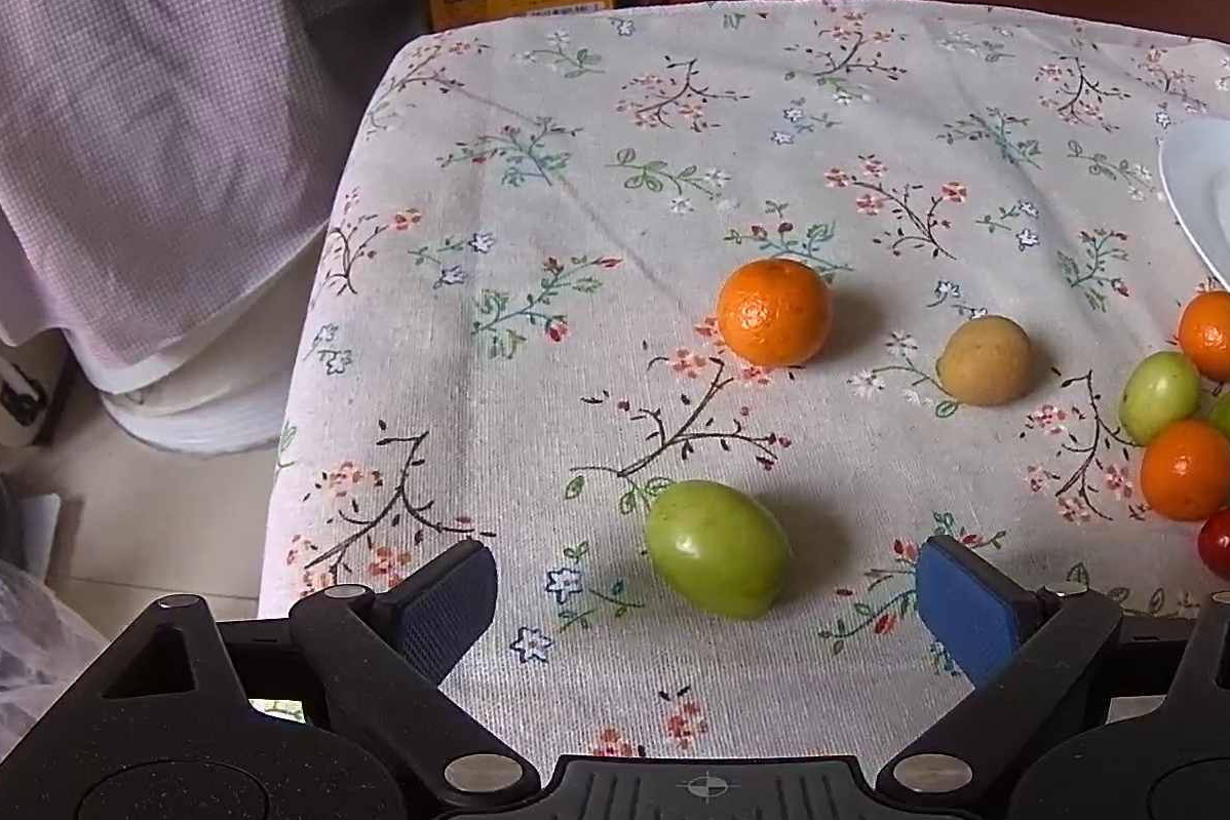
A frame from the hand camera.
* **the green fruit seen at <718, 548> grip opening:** 3.4 centimetres
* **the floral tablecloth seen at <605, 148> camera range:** 29.0 centimetres
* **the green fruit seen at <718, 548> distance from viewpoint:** 16.4 centimetres
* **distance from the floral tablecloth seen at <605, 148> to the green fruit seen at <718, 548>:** 18.3 centimetres
